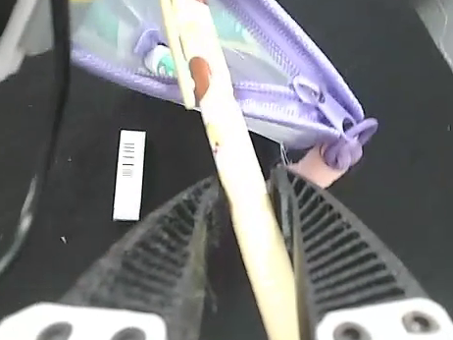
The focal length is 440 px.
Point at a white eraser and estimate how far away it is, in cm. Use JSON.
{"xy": [128, 173], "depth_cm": 30.5}
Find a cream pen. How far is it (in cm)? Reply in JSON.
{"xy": [209, 95], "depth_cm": 13.3}
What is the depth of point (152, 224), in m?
0.105
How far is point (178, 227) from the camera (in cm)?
10.7
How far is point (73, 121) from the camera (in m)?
0.307
